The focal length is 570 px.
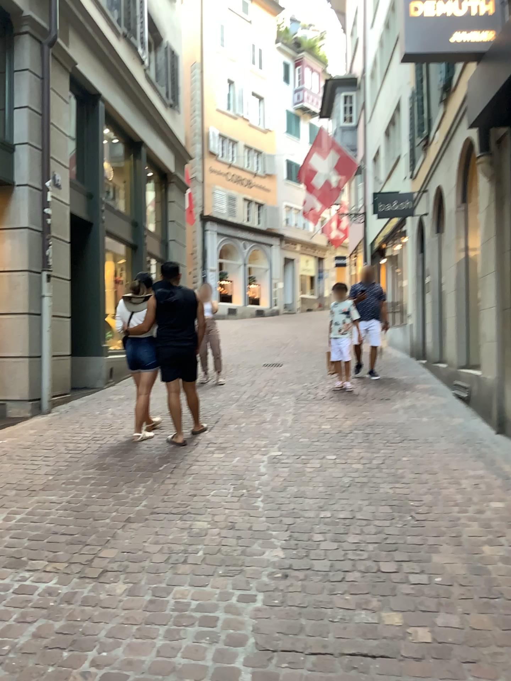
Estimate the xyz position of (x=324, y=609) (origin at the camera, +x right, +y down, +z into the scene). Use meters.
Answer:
(0.29, 1.14, 2.34)

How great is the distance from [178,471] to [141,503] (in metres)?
0.67

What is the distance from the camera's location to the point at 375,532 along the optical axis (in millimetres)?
3057

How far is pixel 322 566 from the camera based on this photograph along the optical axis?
8.82ft

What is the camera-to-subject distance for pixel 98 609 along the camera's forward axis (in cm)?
237

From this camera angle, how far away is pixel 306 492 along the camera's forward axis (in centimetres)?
369

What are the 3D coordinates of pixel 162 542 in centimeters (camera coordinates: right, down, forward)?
(-48, 110, 298)

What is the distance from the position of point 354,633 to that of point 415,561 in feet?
2.20

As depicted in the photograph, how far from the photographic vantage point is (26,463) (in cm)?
440

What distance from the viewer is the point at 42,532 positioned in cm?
315

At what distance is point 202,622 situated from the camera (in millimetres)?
2264

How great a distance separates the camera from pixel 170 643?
2.13m

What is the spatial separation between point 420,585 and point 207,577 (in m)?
0.96

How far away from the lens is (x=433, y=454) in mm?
4410

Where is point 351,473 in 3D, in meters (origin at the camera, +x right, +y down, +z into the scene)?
(0.69, 1.00, 4.04)
